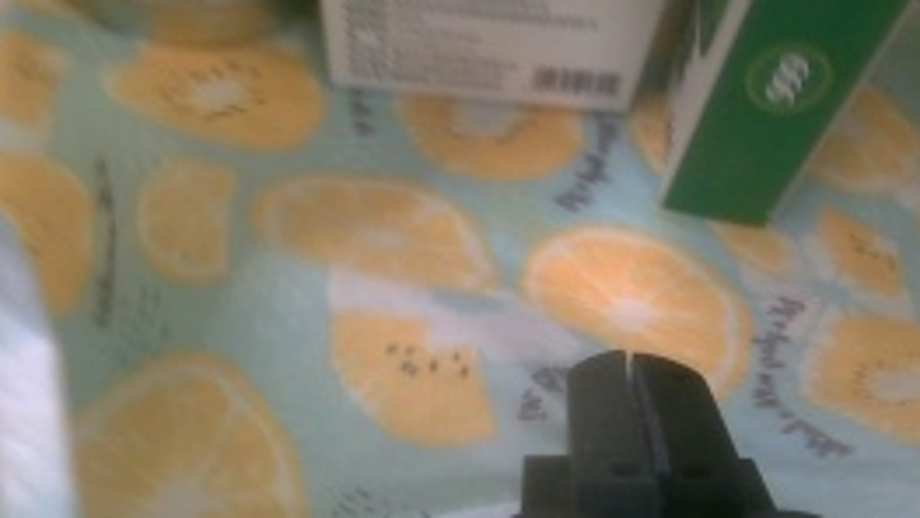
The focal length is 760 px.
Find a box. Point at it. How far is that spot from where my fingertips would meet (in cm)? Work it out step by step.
Where the fingertips would meet: at (621, 421), depth ≈ 11.4 cm
Box: at (778, 71), depth ≈ 14.9 cm
Ahead = object depth - fingertip depth = 14.9 - 11.4 = 3.5 cm
Right of the fingertips ≈ 3.4 cm
Down from the fingertips ≈ -6.6 cm
Total distance = √(ahead² + right² + down²) = √(3.5² + 3.4² + (-6.6)²) = 8.2 cm
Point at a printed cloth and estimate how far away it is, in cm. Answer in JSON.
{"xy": [253, 267], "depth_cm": 15.8}
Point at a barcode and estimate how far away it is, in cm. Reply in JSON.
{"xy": [578, 82], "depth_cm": 18.1}
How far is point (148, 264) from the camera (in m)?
0.15
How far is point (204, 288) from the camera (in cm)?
15.5
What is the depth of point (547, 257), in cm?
17.4
